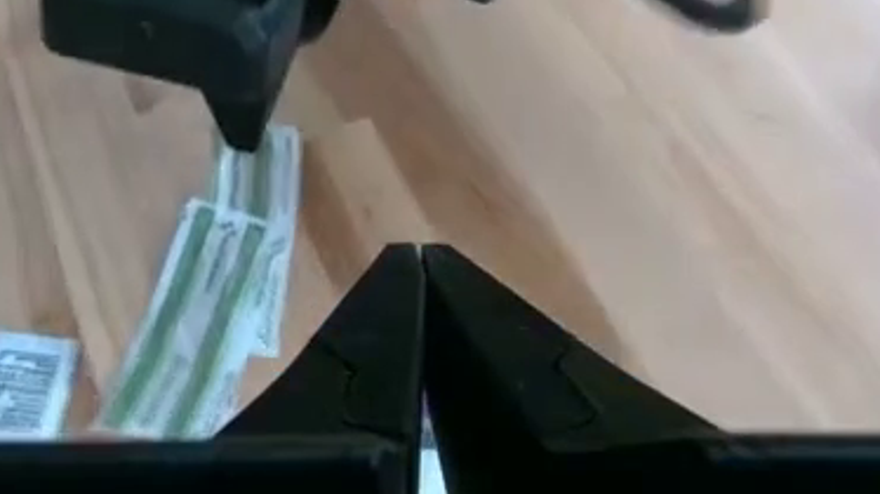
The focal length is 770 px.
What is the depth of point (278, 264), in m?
0.29
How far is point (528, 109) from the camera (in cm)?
32.3
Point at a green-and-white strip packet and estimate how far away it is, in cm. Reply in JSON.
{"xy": [220, 271], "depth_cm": 28.3}
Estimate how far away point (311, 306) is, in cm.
27.7
